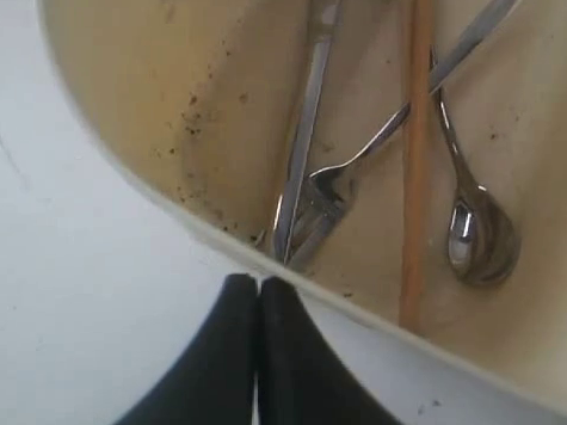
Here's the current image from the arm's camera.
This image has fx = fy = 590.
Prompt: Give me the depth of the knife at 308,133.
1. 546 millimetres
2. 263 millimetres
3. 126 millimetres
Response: 2. 263 millimetres

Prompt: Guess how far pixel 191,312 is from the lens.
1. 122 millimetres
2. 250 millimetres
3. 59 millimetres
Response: 2. 250 millimetres

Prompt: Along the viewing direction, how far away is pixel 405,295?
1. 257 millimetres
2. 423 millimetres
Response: 1. 257 millimetres

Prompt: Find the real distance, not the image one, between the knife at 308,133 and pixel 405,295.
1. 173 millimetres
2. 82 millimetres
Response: 2. 82 millimetres

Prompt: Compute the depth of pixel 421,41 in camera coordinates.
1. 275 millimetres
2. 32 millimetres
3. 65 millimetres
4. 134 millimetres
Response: 1. 275 millimetres

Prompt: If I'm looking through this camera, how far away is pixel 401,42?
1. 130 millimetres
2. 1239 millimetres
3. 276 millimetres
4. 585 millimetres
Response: 3. 276 millimetres

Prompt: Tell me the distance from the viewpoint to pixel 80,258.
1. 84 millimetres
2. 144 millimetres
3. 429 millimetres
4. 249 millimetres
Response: 4. 249 millimetres

